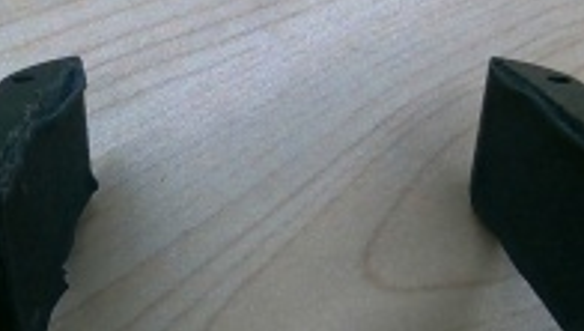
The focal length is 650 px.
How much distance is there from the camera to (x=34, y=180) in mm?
73

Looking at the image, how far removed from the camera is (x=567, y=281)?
0.262ft

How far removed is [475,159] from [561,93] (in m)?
0.03

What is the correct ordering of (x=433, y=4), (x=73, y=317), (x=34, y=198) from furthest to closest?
1. (x=433, y=4)
2. (x=73, y=317)
3. (x=34, y=198)

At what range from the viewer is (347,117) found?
0.371ft

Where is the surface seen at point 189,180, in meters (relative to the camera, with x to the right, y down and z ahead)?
(-0.017, 0.002, 0.106)

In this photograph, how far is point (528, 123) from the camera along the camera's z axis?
85 millimetres

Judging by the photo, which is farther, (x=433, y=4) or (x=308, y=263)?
(x=433, y=4)

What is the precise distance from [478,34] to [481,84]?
11 mm

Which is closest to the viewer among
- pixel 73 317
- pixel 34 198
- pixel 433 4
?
pixel 34 198

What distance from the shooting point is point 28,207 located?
71mm

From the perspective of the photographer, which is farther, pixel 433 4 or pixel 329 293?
pixel 433 4

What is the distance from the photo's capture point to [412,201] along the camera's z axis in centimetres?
10.8

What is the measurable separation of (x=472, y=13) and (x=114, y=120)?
6.9 cm

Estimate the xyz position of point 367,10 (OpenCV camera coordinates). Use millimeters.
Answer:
(14, -29, 122)

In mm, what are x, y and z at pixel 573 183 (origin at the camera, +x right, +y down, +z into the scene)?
(32, 2, 78)

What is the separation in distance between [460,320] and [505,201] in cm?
2.1

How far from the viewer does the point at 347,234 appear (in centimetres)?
10.5

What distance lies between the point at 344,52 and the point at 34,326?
71 millimetres

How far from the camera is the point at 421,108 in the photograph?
11.5cm

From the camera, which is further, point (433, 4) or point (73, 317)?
point (433, 4)

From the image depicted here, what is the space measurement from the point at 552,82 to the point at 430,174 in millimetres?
28

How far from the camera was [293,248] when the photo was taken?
104 mm
